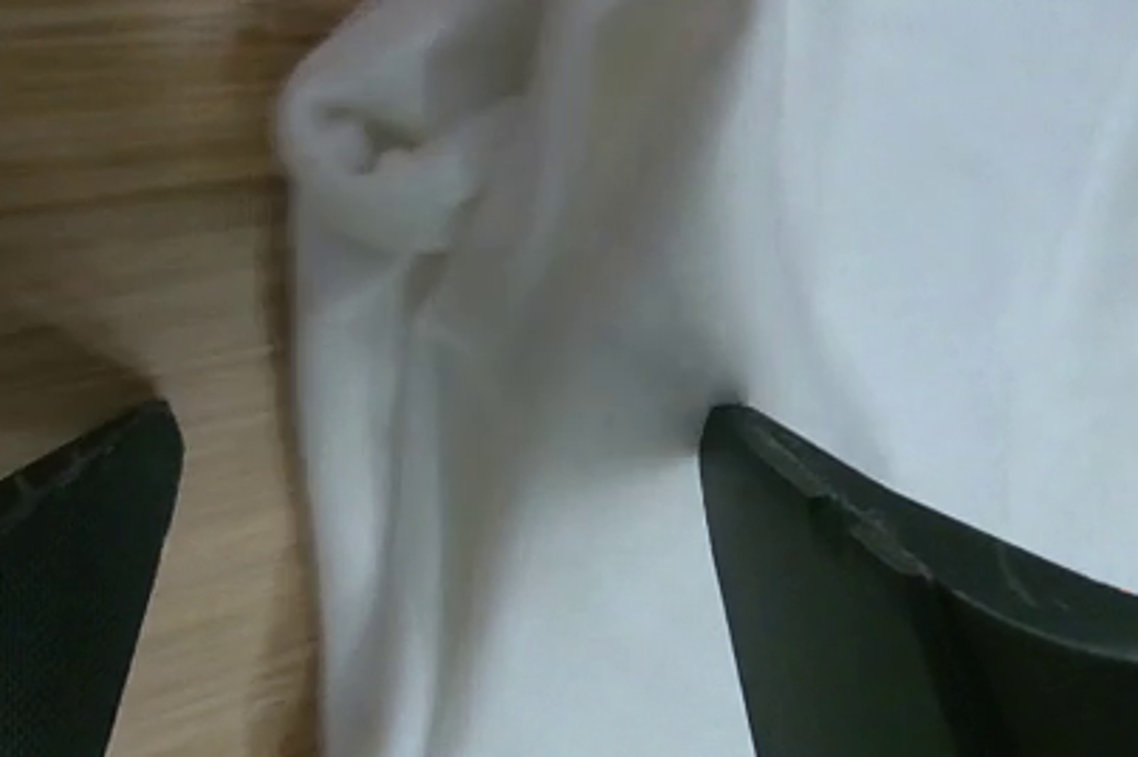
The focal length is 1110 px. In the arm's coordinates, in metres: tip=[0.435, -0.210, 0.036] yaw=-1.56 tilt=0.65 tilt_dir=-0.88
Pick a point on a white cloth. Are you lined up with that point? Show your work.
White cloth: at (916, 134)
Where the gripper would land, going straight down: (404, 391)
Offset right in the picture ≈ 0.076 m
Offset up in the picture ≈ 0.029 m
Picture right, in the arm's axes = (cos(yaw), sin(yaw)) = (cos(-1.56), sin(-1.56)) = (0.011, -1.000)
Picture up, in the arm's axes = (-sin(yaw), cos(yaw)) = (1.000, 0.011)
Move = offset right × picture right + offset up × picture up = 0.076 × (0.011, -1.000) + 0.029 × (1.000, 0.011) = (0.030, -0.076) m
Goal = tip + move = (0.435, -0.210) + (0.030, -0.076) = (0.465, -0.286) m
Length of the move = √(0.030² + (-0.076)²) = 0.082 m
Lined up (within 0.02 m)? 0.082 ≥ 0.02, so no
